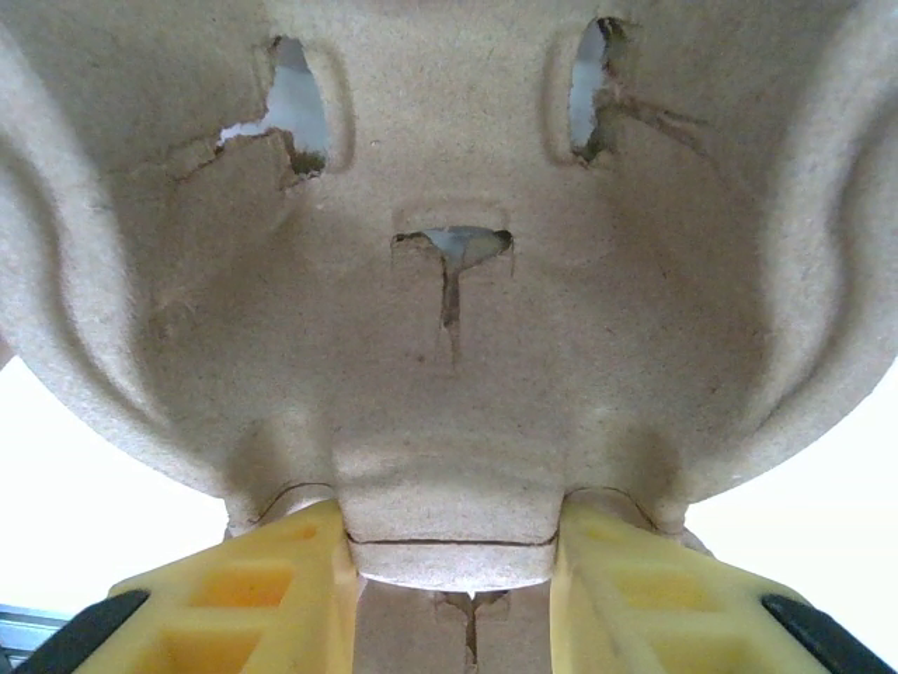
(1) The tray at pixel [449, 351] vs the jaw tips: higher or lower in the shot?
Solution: In the shot, the tray at pixel [449, 351] appears higher than the jaw tips.
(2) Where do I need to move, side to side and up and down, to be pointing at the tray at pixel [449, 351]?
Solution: Left 1 millimeter, then up 29 millimeters.
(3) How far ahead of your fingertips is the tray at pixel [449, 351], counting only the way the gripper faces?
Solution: About 11 millimeters.
